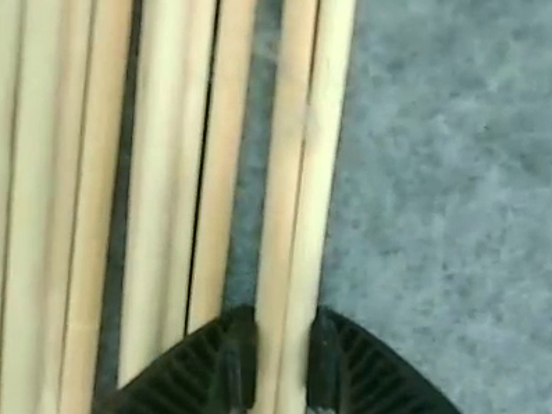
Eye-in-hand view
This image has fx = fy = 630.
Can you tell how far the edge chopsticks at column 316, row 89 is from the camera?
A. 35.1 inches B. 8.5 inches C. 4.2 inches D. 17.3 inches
C.
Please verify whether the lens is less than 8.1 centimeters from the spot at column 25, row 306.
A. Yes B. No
B.
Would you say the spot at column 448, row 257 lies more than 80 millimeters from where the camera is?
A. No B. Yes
B.
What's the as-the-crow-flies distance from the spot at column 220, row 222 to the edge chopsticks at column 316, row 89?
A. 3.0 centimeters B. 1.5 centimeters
A.
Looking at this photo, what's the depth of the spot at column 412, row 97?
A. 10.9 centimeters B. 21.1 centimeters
A.
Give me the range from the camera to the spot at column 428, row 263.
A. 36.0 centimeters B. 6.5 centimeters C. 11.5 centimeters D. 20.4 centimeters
C.
